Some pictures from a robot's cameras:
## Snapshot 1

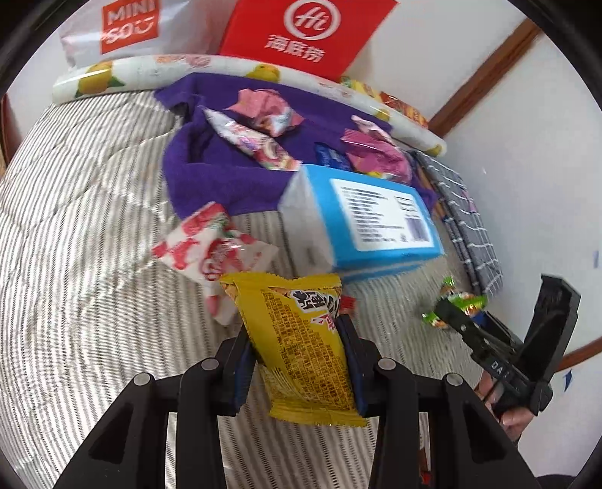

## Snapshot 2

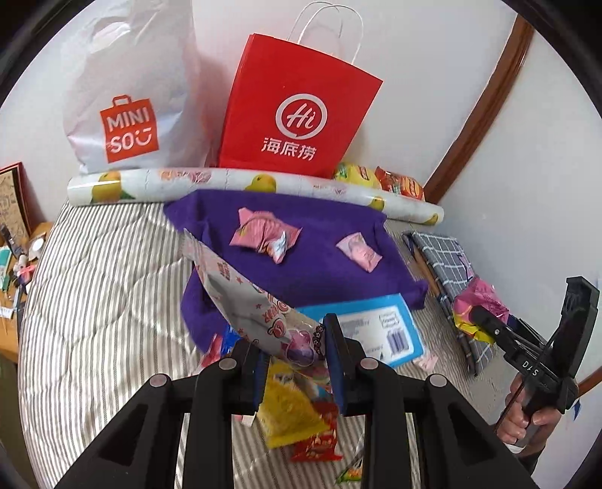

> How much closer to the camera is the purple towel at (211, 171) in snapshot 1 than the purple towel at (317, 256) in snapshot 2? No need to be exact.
195 millimetres
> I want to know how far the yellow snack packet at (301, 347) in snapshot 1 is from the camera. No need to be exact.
87 millimetres
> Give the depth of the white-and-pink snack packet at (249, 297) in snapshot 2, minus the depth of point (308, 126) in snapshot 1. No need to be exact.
-223 millimetres
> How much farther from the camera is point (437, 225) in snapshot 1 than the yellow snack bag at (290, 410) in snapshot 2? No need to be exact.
210 millimetres
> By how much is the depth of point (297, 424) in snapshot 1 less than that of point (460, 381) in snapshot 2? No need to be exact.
162 millimetres
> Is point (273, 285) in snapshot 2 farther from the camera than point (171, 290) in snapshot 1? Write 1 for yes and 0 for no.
1
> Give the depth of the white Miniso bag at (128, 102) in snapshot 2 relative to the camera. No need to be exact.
186 millimetres
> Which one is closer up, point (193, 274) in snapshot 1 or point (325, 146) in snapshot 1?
point (193, 274) in snapshot 1
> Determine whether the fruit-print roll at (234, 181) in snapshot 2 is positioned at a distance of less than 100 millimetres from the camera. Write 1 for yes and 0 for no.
0
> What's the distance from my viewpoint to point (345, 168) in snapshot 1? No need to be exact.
269 millimetres
